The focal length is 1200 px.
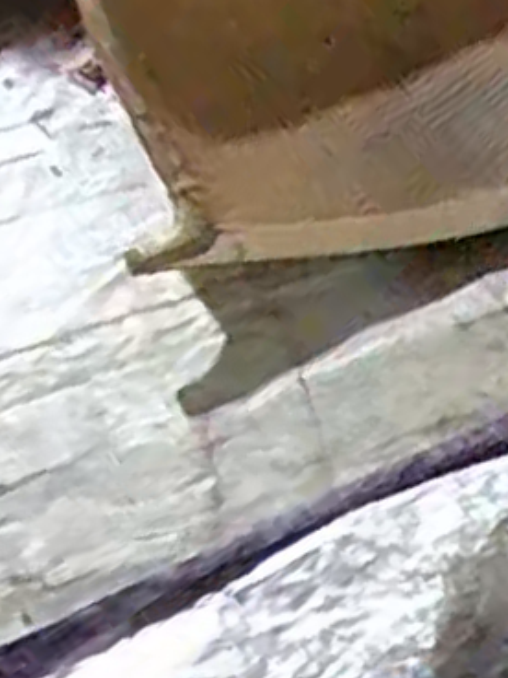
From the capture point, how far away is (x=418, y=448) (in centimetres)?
93.0

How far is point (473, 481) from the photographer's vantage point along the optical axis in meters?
0.897

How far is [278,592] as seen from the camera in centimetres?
83.6

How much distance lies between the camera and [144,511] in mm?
898

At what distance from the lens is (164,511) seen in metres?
0.899

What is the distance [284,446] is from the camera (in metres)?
0.947

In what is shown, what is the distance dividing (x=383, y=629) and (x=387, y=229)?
1.333ft

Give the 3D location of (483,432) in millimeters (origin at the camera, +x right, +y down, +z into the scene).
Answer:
(181, 73, 938)

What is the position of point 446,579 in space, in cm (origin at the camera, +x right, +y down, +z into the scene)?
(13.5, 16.8, 82.9)

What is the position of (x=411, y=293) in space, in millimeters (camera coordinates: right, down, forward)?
(142, -40, 1082)

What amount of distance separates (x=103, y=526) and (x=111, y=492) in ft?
0.101

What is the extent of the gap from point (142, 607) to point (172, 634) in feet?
0.102

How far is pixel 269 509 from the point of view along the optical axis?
0.896m

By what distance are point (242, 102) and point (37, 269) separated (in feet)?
0.894

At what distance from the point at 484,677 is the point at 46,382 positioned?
1.427 feet

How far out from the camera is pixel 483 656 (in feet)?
2.569

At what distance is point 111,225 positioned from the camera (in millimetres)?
1148

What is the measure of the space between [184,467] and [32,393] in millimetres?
150
